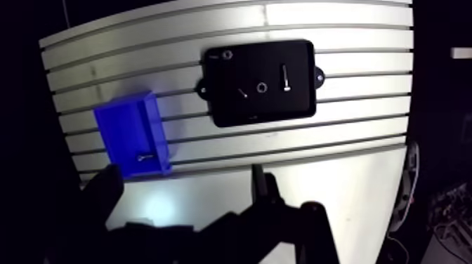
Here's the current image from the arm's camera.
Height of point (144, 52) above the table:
0 millimetres
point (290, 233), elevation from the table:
403 millimetres
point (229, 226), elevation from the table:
418 millimetres
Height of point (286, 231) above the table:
402 millimetres
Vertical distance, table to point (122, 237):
425 millimetres
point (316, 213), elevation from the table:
407 millimetres
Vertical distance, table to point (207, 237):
425 millimetres
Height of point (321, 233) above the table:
421 millimetres
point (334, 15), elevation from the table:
0 millimetres
